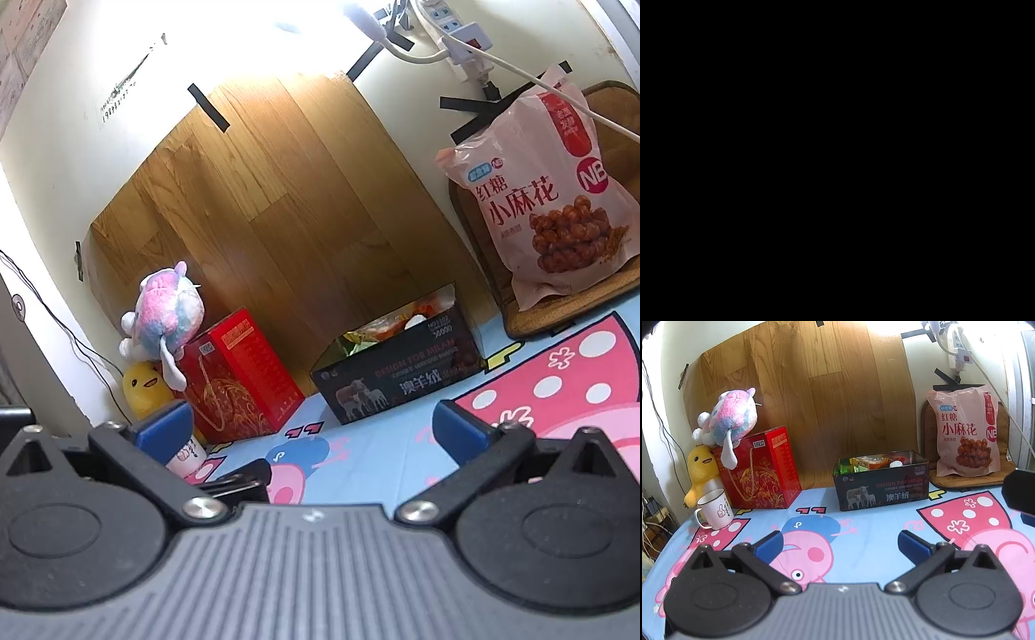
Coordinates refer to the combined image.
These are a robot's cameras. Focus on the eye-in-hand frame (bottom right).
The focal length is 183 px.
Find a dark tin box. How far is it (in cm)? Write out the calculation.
Position in the image: (881, 490)
Edge pixels: (835, 486), (929, 473)
Apparent span = √((929 − 835)² + (486 − 473)²) = 95 px
Physical span ≈ 20.0 cm
Depth = focal length × physical span ÷ apparent span = 183 × 20.0 ÷ 95 = 38.5 cm
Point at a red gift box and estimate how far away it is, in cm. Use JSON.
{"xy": [760, 471], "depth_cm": 41.5}
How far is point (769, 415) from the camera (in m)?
0.471
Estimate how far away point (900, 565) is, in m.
0.243
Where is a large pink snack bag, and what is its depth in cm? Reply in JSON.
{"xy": [966, 431], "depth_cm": 37.5}
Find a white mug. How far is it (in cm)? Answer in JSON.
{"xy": [714, 509], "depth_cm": 37.9}
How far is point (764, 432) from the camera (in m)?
0.369
